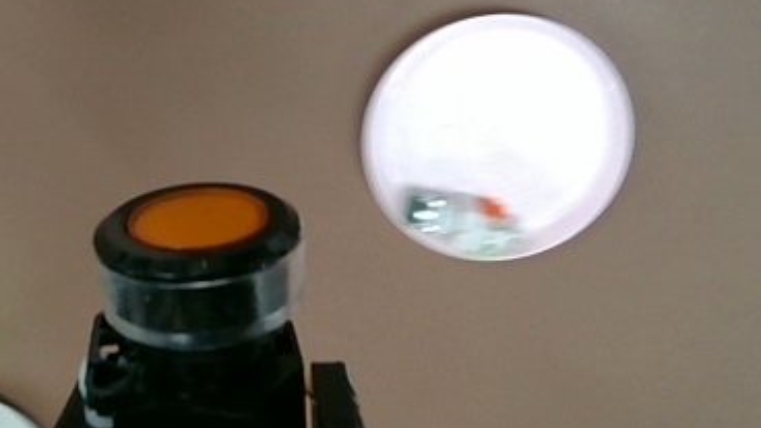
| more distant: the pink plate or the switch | The pink plate. |
